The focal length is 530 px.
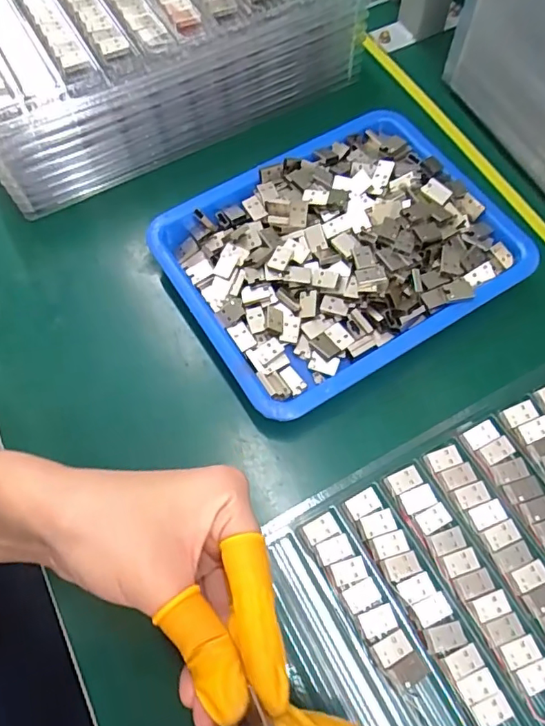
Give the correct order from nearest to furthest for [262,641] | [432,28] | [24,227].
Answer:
[262,641] < [24,227] < [432,28]

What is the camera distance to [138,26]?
1.245 ft

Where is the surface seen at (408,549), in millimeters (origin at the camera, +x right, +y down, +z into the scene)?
(75, 103, 295)

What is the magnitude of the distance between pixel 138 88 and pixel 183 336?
0.555ft

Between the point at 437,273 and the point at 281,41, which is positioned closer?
the point at 437,273

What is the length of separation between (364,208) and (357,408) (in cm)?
13.6

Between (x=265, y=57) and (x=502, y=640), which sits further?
(x=265, y=57)

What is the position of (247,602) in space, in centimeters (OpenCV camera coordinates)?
(-0.9, 8.9, 19.7)

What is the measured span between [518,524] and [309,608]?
12.5 centimetres

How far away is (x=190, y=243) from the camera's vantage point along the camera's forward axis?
379 mm

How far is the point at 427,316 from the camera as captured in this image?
338mm

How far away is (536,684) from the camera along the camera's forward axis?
267 millimetres

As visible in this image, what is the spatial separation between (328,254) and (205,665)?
0.25 meters

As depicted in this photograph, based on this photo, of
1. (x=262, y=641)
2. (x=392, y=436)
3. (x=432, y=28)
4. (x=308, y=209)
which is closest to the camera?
(x=262, y=641)

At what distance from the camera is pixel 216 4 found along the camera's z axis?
0.38 meters

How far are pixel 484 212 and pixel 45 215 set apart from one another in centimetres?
31.8

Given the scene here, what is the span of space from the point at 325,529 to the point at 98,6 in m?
0.39

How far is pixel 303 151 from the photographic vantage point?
393mm

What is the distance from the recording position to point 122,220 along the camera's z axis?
0.41m

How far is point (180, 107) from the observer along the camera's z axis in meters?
0.39

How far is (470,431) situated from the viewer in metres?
0.32

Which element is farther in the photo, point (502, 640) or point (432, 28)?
point (432, 28)

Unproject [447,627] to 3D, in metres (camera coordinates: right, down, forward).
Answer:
(0.091, 0.137, 0.277)
